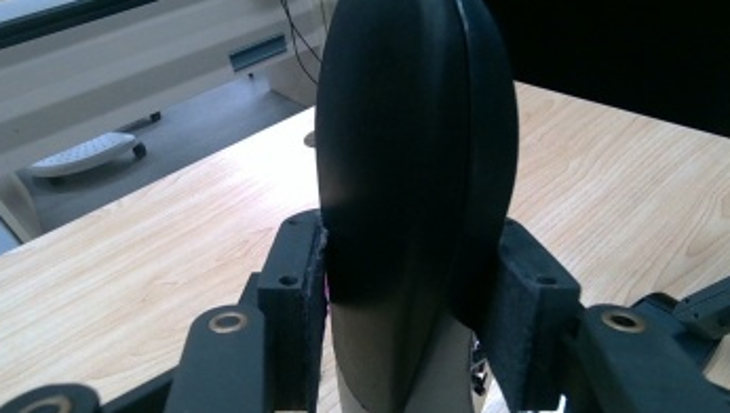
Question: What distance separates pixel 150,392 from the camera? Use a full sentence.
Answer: The range from the camera to pixel 150,392 is 6 cm.

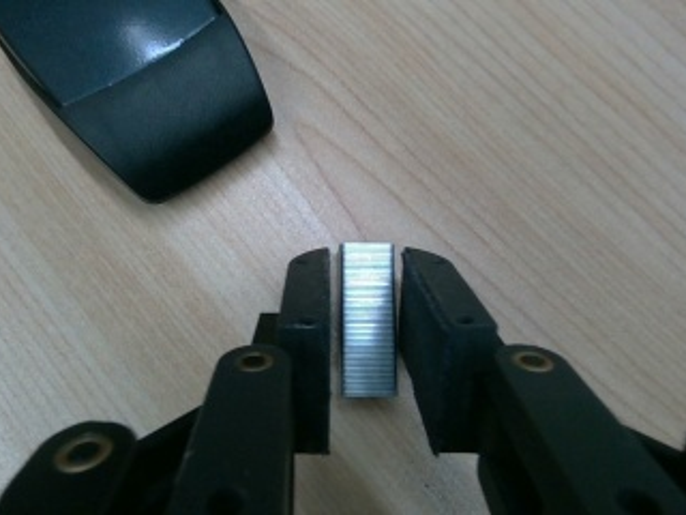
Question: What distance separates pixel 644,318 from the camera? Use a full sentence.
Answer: The range from the camera to pixel 644,318 is 12 cm.

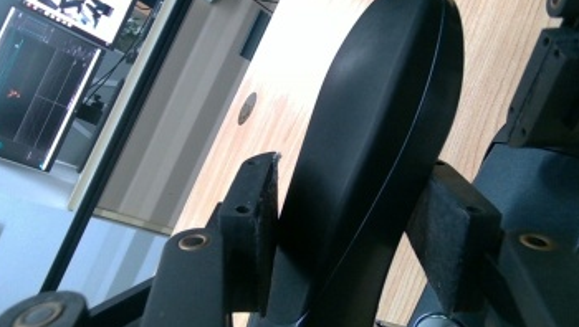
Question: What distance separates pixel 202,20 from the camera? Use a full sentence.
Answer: The range from the camera to pixel 202,20 is 139 cm.

